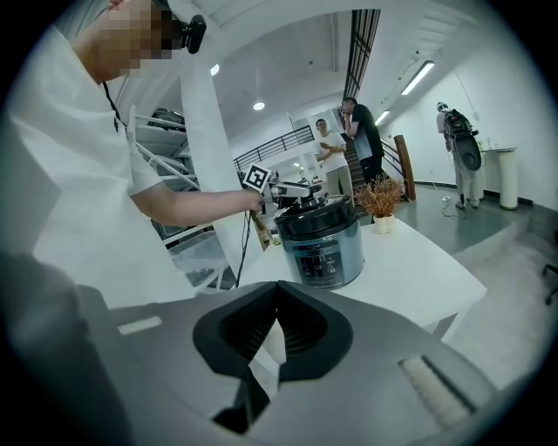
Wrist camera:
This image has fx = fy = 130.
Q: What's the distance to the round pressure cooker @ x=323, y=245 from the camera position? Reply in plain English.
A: I'd say 11.2 in.
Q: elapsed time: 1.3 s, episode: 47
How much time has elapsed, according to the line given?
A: 1.3 seconds
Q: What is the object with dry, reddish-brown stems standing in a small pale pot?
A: It is a small potted plant, dried or artificial.
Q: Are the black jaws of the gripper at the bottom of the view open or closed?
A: The gripper's jaws look closed, with their tips together.
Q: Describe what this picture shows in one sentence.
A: A fisheye view over a gripper shows a person in a white shirt reaching toward a round cooker on a white table, with a small potted plant beside it and other people in the room behind.
